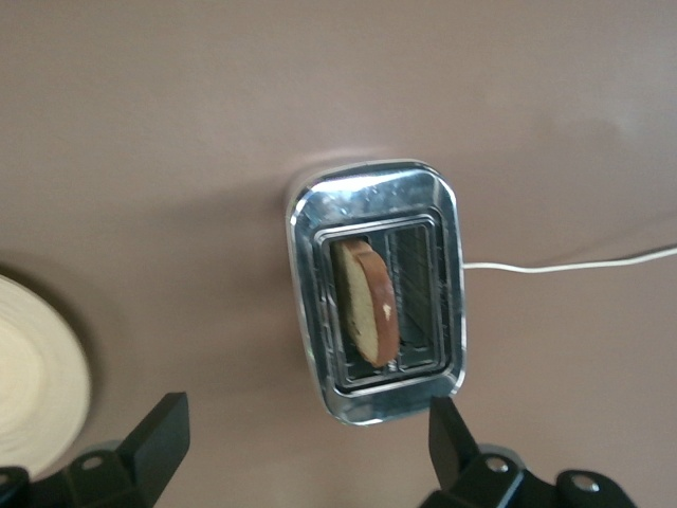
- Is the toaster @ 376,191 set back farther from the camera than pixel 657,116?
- no
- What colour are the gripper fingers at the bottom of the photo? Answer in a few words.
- They are black.
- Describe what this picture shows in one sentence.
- A shiny metal toaster with a slice of bread in one slot sits on a brownish surface, with a pale round object at the left and dark gripper fingers at the bottom edge.
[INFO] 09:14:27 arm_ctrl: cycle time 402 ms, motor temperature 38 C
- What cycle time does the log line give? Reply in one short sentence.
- The cycle time is 402 ms.
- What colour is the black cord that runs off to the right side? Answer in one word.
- White
